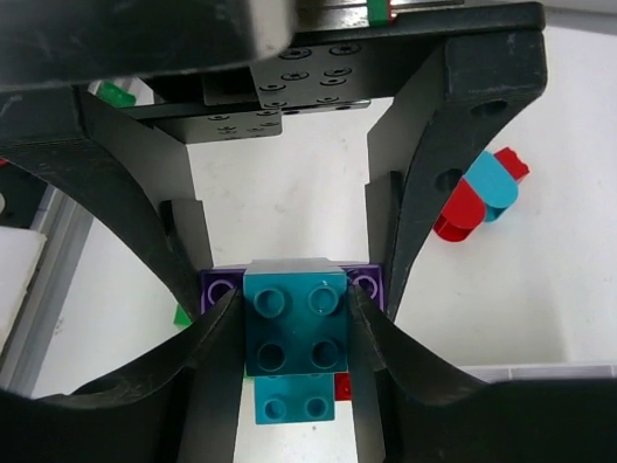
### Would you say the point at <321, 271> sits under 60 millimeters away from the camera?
No.

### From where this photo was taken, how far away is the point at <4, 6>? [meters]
Maybe 0.041 meters.

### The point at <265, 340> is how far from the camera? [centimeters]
Somewhere near 14.1 centimeters.

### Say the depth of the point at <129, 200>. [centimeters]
Roughly 12.4 centimeters from the viewpoint.

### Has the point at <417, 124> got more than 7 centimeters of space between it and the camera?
Yes.

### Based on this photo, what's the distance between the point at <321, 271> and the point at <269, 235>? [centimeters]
Straight line: 26.5 centimeters.

